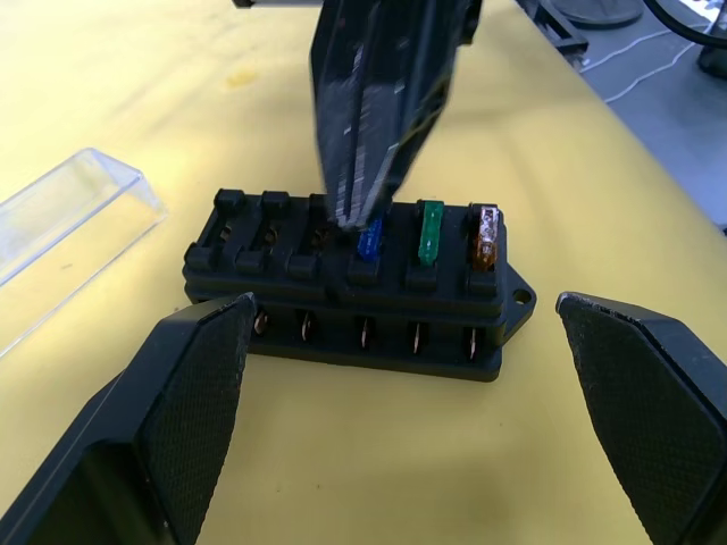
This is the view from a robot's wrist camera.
> If I'm looking through this camera, how far away is the surface at [404, 384]?
13.0 centimetres, roughly.
> The surface at [435, 257]: less than 20 centimetres from camera?
yes
> Which one is less deep in the scene, the surface at [133, 259] or the fuse box at [353, 285]? It may not be in the frame, in which case answer "absent".
The fuse box at [353, 285] is nearer.
